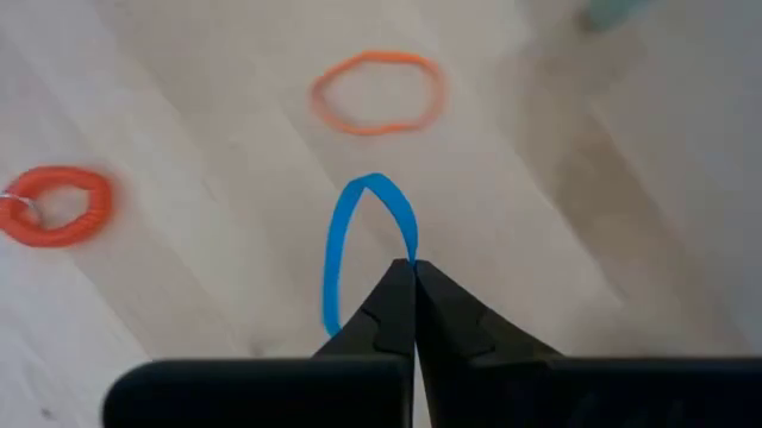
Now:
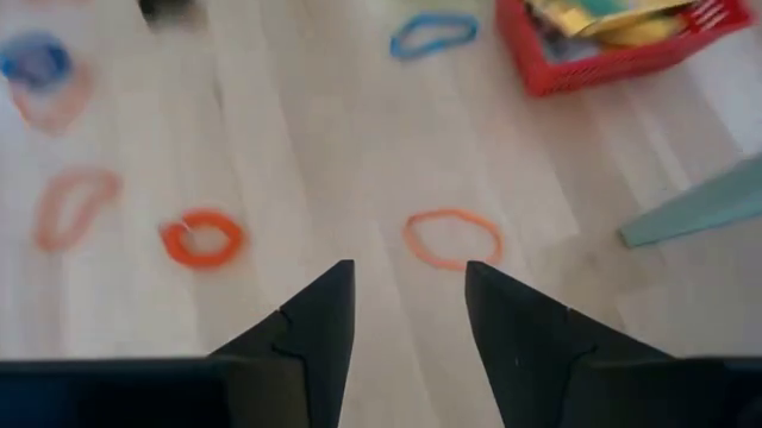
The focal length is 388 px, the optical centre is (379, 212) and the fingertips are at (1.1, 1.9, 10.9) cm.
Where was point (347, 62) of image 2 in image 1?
out of view
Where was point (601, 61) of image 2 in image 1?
out of view
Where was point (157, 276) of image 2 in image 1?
[19, 270]
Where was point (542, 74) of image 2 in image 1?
out of view
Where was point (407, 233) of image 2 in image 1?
[317, 105]
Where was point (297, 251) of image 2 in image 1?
[188, 175]
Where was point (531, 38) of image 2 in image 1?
out of view
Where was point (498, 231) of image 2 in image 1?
[431, 65]
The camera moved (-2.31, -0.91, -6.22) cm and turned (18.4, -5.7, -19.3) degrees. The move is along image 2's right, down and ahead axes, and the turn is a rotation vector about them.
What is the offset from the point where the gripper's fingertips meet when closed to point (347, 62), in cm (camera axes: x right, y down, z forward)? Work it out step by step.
Same point in image 1: out of view, so can't triangulate
Depth ≈ 32.9 cm
Right of the camera = (x − centre x) × depth ÷ focal length = (347 − 379) × 32.9 ÷ 388 = -2.7 cm
Down from the camera = (y − centre y) × depth ÷ focal length = (62 − 212) × 32.9 ÷ 388 = -12.7 cm
Offset = (right, down, depth) − fingertips = (-2.7, -12.7, 32.9) − (1.1, 1.9, 10.9) = (-3.8, -14.6, 22.0) cm
Would closing now pinch that exact spot? no
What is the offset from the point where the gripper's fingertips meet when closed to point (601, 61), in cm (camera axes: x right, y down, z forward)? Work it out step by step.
Same point in image 1: out of view, so can't triangulate
Depth ≈ 26.5 cm
Right of the camera ≈ 15.4 cm
Down from the camera ≈ -10.5 cm
Offset = (right, down, depth) − fingertips = (15.4, -10.5, 26.5) − (1.1, 1.9, 10.9) = (14.3, -12.4, 15.6) cm
Would closing now pinch that exact spot? no
